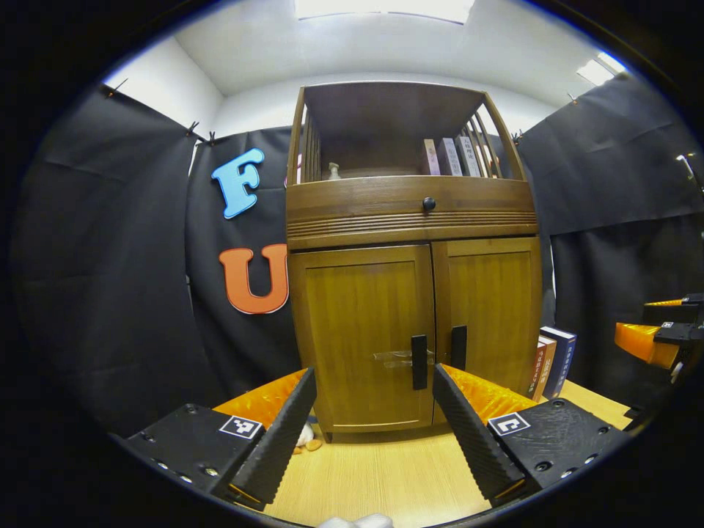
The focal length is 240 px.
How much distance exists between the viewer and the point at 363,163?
778 mm

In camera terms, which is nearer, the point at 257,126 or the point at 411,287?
the point at 411,287

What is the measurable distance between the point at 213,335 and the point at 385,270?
0.852 m

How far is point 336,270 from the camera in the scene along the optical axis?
0.420 meters

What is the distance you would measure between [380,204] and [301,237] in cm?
16.1

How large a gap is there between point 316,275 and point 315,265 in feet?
0.064

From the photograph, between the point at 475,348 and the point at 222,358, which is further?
the point at 222,358

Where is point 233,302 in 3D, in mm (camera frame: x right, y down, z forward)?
(-482, 172, 852)

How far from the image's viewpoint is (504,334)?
0.406 meters

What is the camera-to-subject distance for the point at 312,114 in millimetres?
597

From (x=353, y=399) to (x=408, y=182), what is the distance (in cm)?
52.1

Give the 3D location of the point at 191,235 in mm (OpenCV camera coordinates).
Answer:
(-690, -140, 823)

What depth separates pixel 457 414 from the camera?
8.5 cm

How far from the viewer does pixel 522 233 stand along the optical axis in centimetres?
39.9

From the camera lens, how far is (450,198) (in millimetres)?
416

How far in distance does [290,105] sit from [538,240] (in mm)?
1298

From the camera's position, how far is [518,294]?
400 millimetres

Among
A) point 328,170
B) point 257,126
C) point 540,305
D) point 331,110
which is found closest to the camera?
point 540,305

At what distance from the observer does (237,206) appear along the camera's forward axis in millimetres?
877

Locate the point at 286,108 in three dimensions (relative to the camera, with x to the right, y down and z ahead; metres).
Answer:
(-0.375, -0.927, 0.946)

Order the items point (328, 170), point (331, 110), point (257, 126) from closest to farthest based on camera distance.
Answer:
point (331, 110), point (328, 170), point (257, 126)

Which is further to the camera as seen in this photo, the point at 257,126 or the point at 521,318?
the point at 257,126

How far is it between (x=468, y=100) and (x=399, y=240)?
23.47 inches
